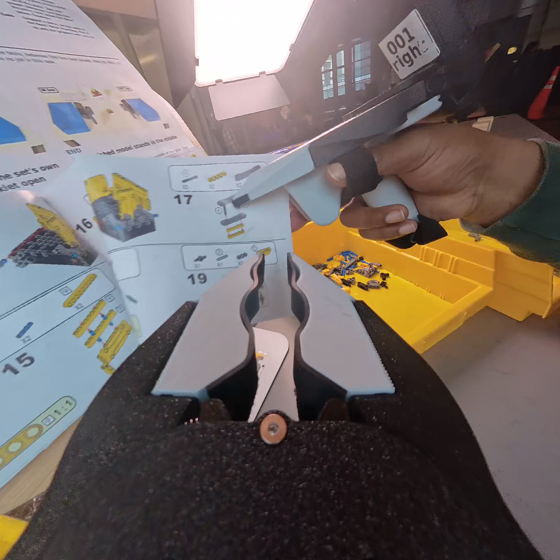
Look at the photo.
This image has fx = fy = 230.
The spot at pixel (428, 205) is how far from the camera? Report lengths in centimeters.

20cm

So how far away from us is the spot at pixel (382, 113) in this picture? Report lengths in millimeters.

136mm

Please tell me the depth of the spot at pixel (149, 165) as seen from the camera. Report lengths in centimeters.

16cm

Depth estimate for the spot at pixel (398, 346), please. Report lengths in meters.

0.08m

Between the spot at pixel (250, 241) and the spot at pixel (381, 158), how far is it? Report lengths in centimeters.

11cm

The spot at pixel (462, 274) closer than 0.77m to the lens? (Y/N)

Y

